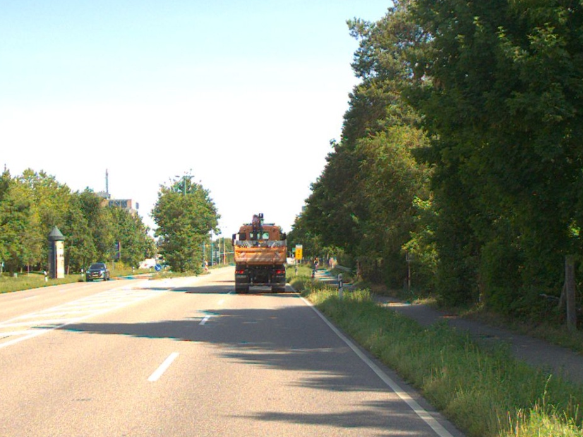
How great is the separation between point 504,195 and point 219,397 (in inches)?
510

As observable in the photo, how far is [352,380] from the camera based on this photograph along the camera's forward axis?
12.9 m

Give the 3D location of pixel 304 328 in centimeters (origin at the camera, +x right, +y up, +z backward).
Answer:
(30, -236, -2285)

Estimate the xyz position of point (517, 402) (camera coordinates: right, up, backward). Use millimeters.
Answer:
(1923, -1490, -8630)

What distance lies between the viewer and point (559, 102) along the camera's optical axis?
17.3m

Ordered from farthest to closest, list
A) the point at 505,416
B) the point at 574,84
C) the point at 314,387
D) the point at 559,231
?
the point at 559,231 > the point at 574,84 > the point at 314,387 > the point at 505,416

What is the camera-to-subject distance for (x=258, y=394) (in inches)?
457

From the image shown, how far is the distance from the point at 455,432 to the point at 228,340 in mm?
10563

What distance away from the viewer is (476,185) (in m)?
24.3

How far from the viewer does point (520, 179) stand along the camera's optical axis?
66.0ft

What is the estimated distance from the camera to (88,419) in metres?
9.65

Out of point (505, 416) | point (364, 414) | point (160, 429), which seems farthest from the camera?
point (364, 414)

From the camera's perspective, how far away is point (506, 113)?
18851 mm

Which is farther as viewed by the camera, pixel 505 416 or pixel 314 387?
pixel 314 387

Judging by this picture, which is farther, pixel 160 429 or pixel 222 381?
pixel 222 381

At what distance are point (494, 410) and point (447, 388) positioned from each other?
1.92m

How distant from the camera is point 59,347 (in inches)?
702

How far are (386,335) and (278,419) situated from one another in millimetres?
7607

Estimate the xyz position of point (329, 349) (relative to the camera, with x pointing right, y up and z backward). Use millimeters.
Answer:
(644, -2140, -17362)

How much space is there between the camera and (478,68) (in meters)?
20.0

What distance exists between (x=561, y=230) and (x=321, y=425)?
13904 millimetres

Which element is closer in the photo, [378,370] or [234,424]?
[234,424]

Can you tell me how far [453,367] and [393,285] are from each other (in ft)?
116
